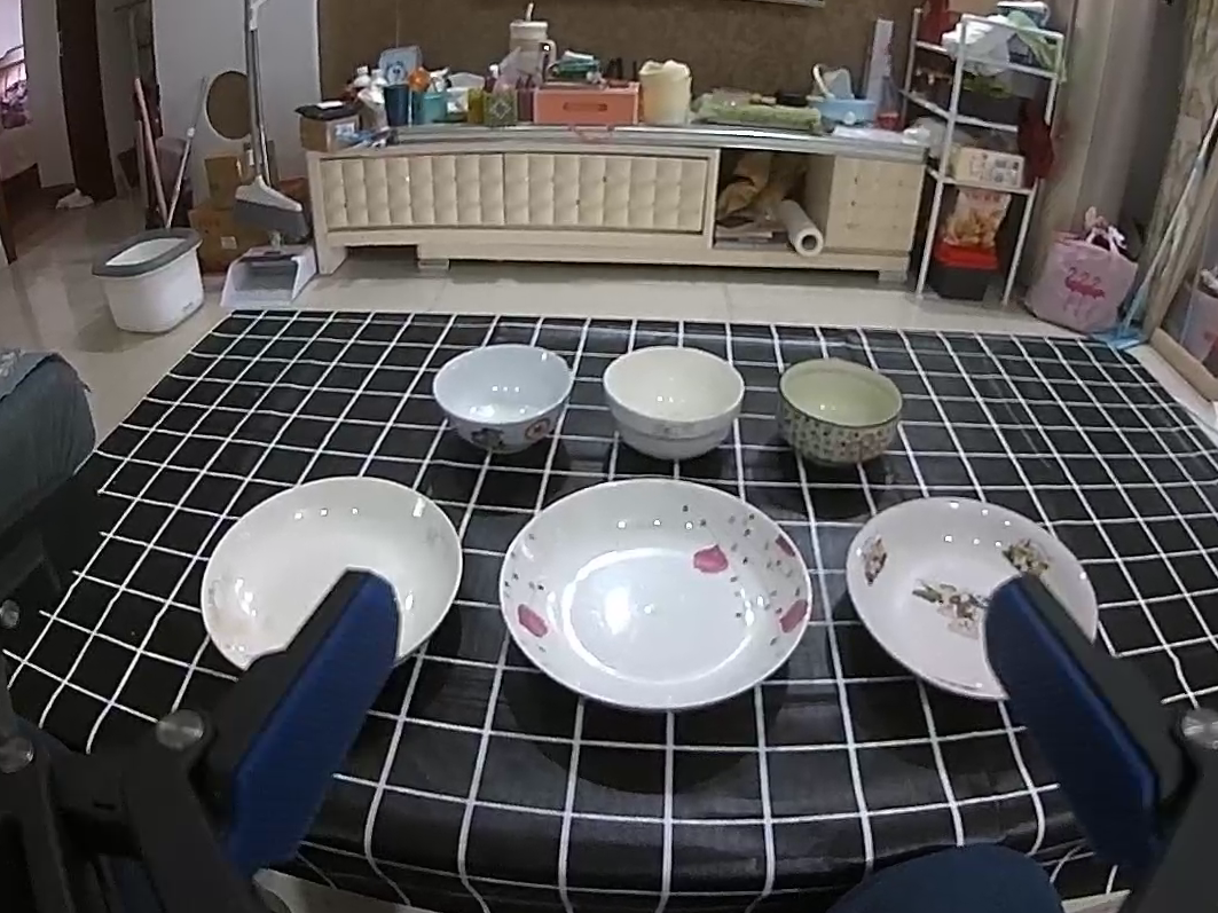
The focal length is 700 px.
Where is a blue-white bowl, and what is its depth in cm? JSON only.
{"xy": [502, 396], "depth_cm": 59.3}
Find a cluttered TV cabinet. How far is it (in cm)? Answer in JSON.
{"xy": [622, 182], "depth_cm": 184.3}
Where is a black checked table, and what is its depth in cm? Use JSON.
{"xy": [920, 778], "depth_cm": 33.0}
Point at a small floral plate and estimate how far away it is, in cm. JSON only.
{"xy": [966, 591], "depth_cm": 45.1}
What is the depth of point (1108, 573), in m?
0.47
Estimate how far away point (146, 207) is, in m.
1.88
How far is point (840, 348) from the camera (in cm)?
75.7
